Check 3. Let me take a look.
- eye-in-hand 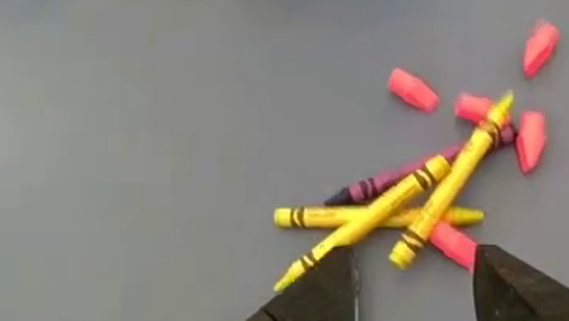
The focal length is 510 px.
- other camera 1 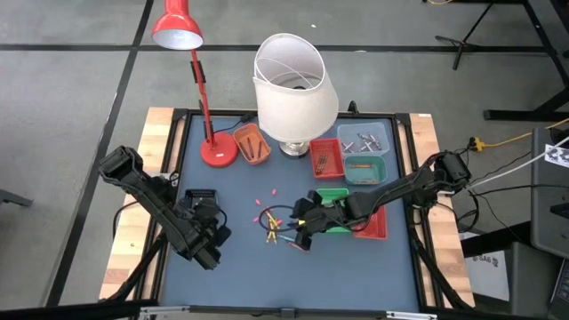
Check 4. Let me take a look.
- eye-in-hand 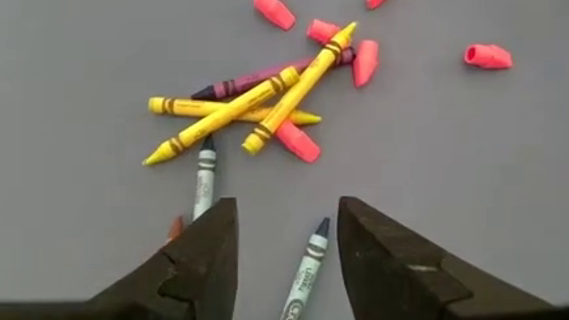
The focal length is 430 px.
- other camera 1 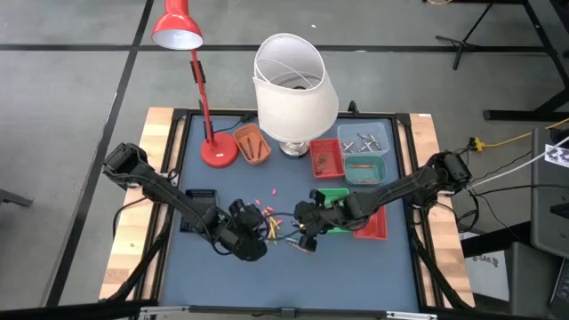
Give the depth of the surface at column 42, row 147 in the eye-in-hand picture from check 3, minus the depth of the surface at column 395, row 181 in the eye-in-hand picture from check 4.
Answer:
9.5 centimeters
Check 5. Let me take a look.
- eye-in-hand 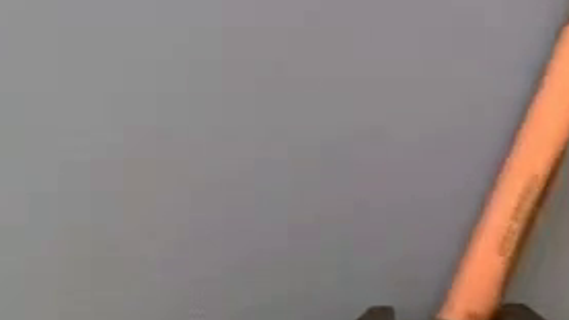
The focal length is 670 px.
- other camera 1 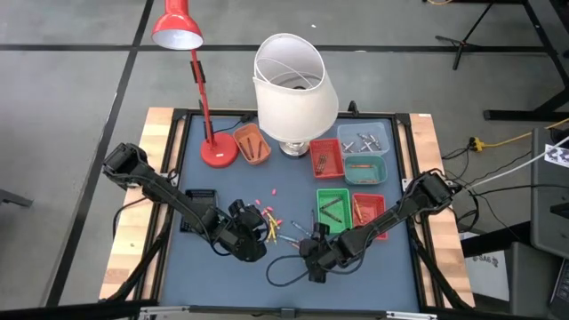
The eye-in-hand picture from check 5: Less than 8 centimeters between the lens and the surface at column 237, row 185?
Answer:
no
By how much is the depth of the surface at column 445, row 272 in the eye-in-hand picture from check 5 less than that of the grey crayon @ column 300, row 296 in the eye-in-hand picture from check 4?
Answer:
9.0 centimeters
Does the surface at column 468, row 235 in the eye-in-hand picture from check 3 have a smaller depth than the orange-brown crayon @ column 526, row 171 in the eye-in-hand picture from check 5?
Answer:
no
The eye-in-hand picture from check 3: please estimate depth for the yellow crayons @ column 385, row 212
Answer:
20.8 centimeters
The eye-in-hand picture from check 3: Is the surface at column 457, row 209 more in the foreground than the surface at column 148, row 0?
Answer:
yes
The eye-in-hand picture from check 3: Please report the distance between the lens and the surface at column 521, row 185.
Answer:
20.7 centimeters
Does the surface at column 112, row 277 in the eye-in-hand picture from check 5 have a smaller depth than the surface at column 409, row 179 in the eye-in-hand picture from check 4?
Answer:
yes
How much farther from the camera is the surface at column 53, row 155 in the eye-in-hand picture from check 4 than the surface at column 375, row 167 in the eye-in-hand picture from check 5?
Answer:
11.0 centimeters
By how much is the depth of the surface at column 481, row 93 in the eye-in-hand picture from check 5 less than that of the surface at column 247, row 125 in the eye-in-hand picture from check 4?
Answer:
11.5 centimeters
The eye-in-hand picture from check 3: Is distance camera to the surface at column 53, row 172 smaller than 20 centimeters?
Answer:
no
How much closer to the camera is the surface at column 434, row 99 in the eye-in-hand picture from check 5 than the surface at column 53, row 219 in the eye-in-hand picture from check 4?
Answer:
9.9 centimeters
